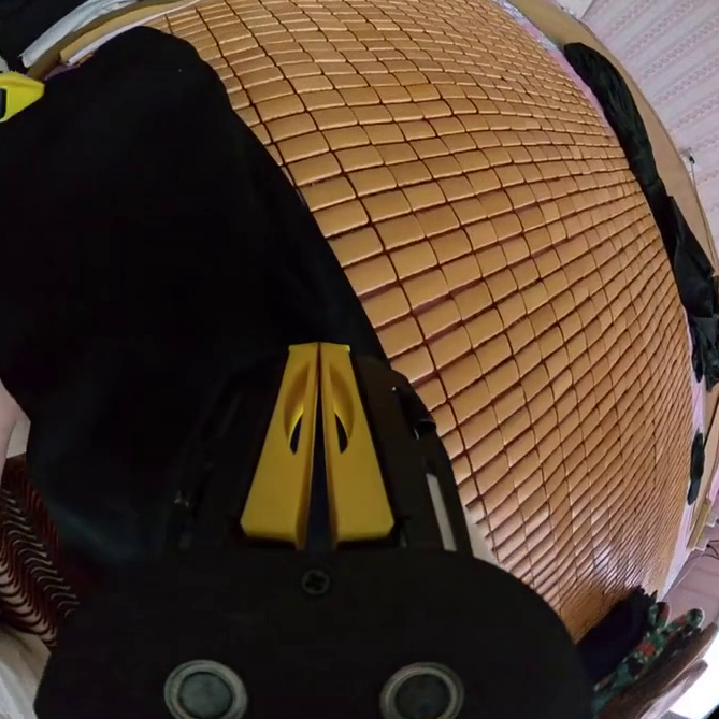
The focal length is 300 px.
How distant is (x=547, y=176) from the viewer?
280mm

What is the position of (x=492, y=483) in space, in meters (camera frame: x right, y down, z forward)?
(0.120, 0.108, 0.243)

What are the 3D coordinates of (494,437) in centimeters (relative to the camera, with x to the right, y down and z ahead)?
(11.7, 6.7, 24.3)

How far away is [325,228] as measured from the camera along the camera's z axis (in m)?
0.20

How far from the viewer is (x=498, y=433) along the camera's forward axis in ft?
0.80

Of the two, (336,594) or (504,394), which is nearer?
(336,594)

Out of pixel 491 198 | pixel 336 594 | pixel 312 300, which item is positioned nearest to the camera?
pixel 336 594

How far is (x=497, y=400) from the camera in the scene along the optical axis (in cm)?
24.4

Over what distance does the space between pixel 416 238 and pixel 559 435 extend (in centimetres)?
24.6

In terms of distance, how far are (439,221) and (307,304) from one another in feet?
0.44

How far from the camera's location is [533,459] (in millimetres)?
262

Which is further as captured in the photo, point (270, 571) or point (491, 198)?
point (491, 198)

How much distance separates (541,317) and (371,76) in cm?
29.1

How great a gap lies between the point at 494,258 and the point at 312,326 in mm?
177

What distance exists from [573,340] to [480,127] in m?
0.25

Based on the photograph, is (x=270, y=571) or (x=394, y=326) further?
(x=394, y=326)

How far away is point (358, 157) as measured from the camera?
8.27 inches

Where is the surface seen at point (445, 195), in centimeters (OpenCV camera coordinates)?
(7.8, -14.0, 23.3)

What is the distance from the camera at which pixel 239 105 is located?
183 mm

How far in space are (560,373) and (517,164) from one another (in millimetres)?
225

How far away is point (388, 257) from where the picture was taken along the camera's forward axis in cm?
21.4

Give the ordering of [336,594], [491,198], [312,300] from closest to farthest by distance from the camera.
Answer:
[336,594] < [312,300] < [491,198]

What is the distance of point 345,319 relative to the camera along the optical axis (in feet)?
0.64
